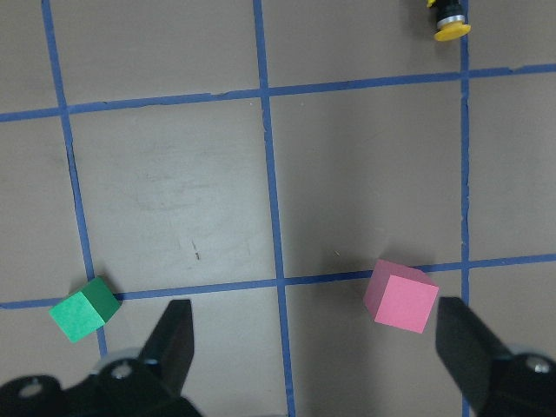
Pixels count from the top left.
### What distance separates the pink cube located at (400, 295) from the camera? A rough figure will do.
18 in.

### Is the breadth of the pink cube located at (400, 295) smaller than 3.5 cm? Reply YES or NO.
NO.

